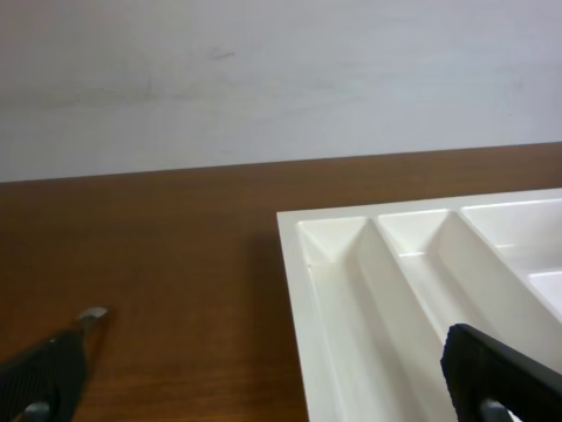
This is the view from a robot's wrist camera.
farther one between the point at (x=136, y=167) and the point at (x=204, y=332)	The point at (x=136, y=167)
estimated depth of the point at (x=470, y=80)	578 mm
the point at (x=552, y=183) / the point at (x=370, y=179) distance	236 mm
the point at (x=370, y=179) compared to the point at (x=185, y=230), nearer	The point at (x=185, y=230)
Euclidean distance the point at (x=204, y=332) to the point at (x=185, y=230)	164 mm
